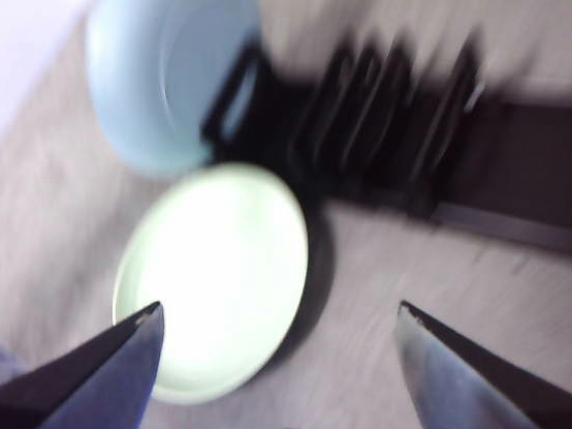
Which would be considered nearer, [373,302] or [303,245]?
[373,302]

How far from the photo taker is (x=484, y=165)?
33.2cm

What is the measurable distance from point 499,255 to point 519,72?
0.15m

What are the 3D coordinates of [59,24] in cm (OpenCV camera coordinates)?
(-38.4, -32.2, 79.5)

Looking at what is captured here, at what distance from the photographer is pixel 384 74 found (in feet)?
1.05

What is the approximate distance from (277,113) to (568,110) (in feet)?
0.79

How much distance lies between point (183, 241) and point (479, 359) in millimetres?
382

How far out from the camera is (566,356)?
266mm

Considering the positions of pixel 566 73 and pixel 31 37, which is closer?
pixel 566 73

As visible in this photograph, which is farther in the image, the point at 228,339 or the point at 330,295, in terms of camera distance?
the point at 228,339

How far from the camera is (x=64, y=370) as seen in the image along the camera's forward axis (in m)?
0.09

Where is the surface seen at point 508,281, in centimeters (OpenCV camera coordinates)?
(14.1, 4.3, 29.7)

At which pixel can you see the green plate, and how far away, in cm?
(213, 278), 41.8 cm

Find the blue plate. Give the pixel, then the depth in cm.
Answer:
(166, 65), 33.1 cm

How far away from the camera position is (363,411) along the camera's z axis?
1.007 feet

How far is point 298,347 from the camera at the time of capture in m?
0.35

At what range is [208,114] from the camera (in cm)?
40.1

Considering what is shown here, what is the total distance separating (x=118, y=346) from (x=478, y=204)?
0.915 feet

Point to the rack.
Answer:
[398,132]

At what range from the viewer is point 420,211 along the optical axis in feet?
1.05
